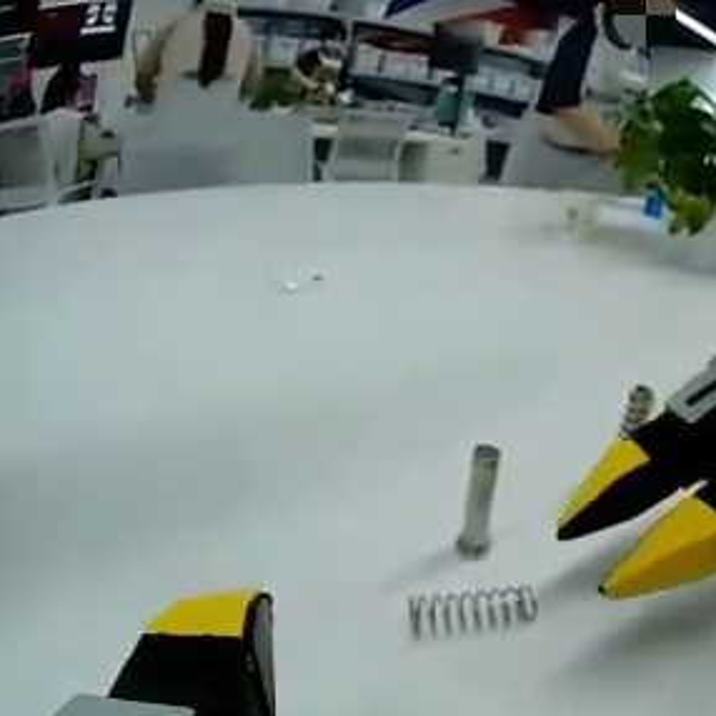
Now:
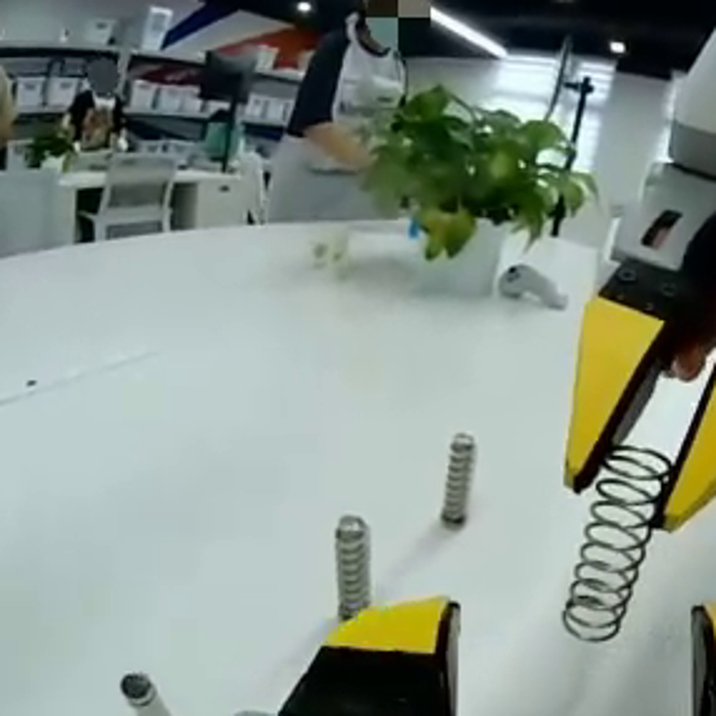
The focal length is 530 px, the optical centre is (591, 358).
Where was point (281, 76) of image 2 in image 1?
[508, 52]
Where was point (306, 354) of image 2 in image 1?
[568, 295]
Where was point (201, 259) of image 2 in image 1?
[455, 208]
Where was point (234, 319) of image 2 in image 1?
[498, 260]
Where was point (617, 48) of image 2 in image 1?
out of view
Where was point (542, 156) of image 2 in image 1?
out of view
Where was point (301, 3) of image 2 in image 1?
out of view
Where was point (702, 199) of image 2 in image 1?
moved
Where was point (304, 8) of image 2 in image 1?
out of view
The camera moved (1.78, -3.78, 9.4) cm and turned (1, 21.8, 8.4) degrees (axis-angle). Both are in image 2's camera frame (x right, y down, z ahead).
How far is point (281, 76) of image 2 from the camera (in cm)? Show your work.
In image 1: (508, 52)
Lens distortion: too large to triangulate
Depth by eye ≈ 377.7 cm
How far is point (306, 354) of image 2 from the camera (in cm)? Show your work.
In image 1: (568, 295)
Lens distortion: too large to triangulate
Depth by eye ≈ 47.4 cm
